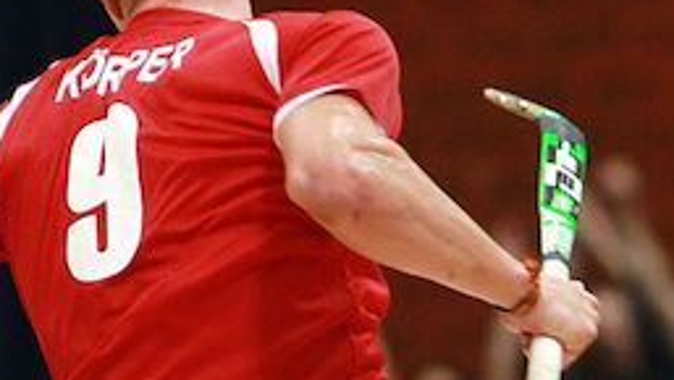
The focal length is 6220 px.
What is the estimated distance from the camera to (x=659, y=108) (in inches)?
940

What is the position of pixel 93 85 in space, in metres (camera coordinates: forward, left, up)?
(8.49, 0.33, 0.14)

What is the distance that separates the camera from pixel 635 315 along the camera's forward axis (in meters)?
20.3

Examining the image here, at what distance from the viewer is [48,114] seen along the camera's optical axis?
28.1ft

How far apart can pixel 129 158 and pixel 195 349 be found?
0.97 ft

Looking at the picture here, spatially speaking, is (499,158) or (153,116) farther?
(499,158)

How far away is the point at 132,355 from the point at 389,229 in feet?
1.77

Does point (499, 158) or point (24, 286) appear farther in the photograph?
point (499, 158)

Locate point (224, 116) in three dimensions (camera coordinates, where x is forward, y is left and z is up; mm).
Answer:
(8251, 150, 97)

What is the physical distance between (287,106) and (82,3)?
16.0 m

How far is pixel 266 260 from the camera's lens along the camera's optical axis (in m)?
8.20

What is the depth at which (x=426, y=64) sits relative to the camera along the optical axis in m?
24.2

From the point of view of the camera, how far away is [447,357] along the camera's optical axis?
78.6ft

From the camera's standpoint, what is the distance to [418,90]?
24.2 meters

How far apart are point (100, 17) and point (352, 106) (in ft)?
52.4

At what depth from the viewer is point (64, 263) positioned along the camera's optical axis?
330 inches

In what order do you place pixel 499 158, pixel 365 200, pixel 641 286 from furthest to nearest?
1. pixel 499 158
2. pixel 641 286
3. pixel 365 200

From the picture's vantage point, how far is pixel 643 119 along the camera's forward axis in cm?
2387

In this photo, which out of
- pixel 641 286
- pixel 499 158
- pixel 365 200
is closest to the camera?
pixel 365 200

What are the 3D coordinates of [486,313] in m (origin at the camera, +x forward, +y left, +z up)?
(23.95, -0.58, -0.47)

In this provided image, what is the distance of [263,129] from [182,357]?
32 centimetres

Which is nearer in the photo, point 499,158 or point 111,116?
point 111,116

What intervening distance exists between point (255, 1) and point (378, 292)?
16.0 meters
